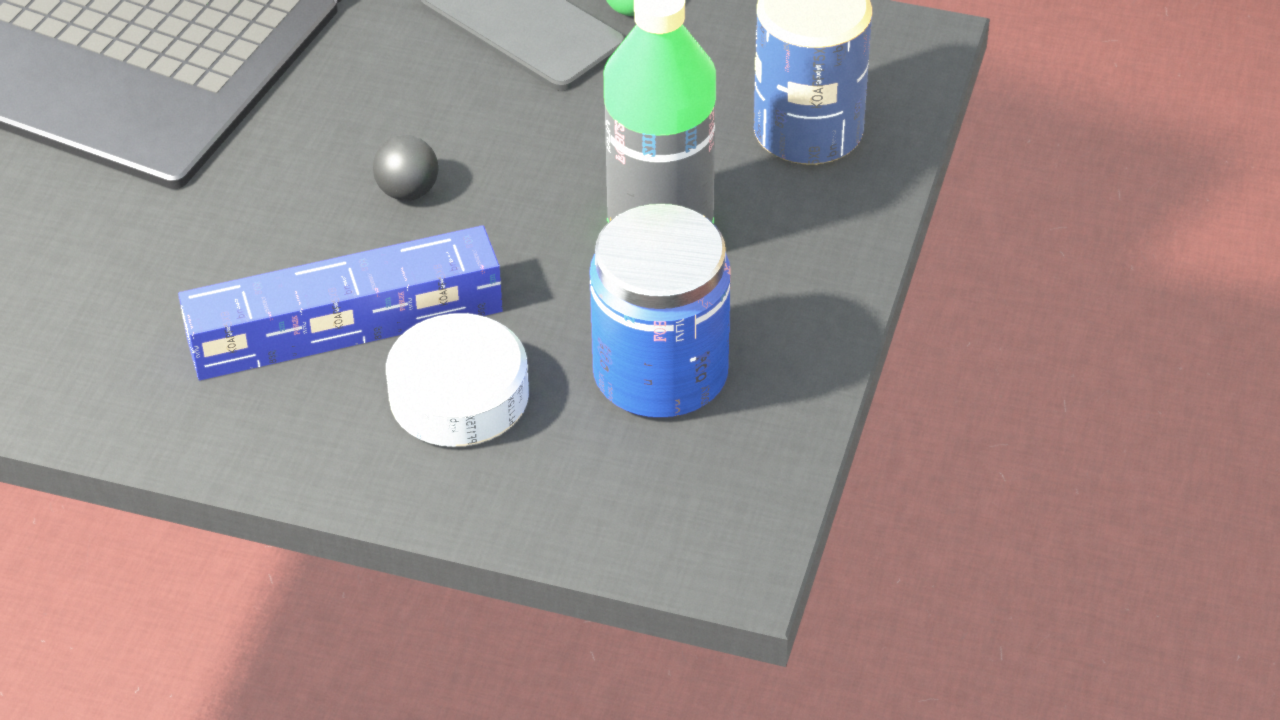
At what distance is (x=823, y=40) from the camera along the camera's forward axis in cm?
168.9

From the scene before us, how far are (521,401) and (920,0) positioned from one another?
186.8cm

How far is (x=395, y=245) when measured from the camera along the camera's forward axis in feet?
5.446

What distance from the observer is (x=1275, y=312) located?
9.784ft

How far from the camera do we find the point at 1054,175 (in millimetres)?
3138

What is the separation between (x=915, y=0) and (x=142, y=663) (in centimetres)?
133.3

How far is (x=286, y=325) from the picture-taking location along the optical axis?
5.344 ft

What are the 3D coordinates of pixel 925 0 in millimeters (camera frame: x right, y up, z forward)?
(361, 455, 3360)

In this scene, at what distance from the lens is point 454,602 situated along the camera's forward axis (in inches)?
106.81

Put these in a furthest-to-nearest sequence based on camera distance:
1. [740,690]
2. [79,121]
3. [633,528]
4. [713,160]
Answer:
[740,690]
[79,121]
[713,160]
[633,528]

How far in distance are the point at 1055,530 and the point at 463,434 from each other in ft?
4.283

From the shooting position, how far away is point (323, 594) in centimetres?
272.2

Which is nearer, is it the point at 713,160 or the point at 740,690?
the point at 713,160

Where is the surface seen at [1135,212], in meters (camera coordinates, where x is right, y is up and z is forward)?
(0.577, 0.172, 3.094)

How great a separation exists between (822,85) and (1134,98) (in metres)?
1.598

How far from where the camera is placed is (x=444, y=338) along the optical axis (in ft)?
5.300

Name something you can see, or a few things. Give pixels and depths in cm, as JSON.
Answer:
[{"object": "can", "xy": [457, 380], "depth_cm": 159.2}, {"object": "ball", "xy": [405, 167], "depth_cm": 171.8}]

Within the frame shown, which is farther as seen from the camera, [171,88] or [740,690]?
[740,690]
